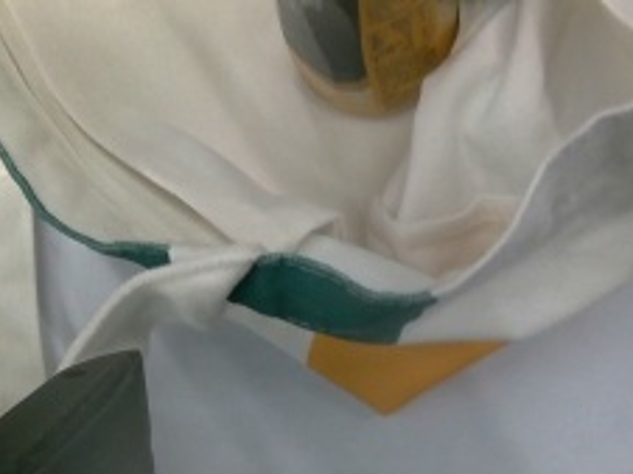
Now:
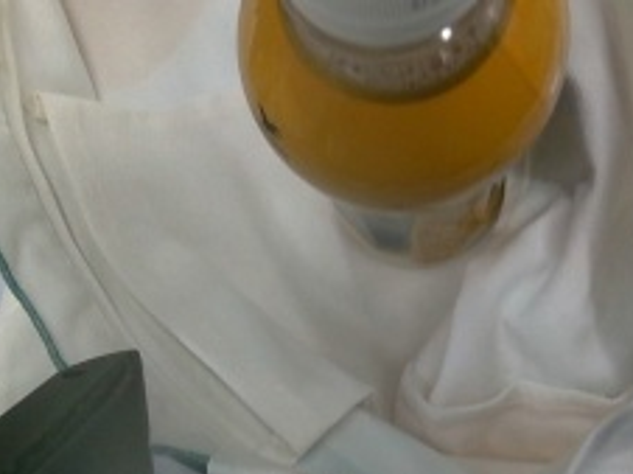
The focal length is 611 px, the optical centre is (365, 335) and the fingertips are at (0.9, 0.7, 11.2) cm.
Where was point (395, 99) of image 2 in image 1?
out of view
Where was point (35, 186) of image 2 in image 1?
out of view
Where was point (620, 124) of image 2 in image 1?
out of view
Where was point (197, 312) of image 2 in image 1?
[158, 154]
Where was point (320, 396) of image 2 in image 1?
[285, 216]
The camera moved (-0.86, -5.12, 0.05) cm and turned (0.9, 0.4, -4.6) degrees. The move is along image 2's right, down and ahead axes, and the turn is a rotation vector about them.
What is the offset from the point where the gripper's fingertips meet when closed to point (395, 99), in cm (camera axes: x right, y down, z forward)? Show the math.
Match in image 1: out of view, so can't triangulate
Estimated depth ≈ 11.2 cm
Right of the camera = (x - centre x) * depth / focal length = (395 - 365) * 11.2 / 611 = 0.5 cm
Down from the camera = (y - centre y) * depth / focal length = (99 - 335) * 11.2 / 611 = -4.3 cm
From the fingertips = (right, down, depth) - fingertips = (0.5, -4.3, 11.2) - (0.9, 0.7, 11.2) = (-0.4, -5.0, 0.0) cm
Is that point where the fingertips would close? no
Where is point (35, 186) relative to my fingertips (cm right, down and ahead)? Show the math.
Match in image 1: out of view, so can't triangulate
Estimated depth ≈ 18.0 cm
Right of the camera = (x - centre x) * depth / focal length = (35 - 365) * 18.0 / 611 = -9.7 cm
Down from the camera = (y - centre y) * depth / focal length = (186 - 335) * 18.0 / 611 = -4.4 cm
From the fingertips = (right, down, depth) - fingertips = (-9.7, -4.4, 18.0) - (0.9, 0.7, 11.2) = (-10.6, -5.1, 6.8) cm
Is that point where the fingertips would close? no
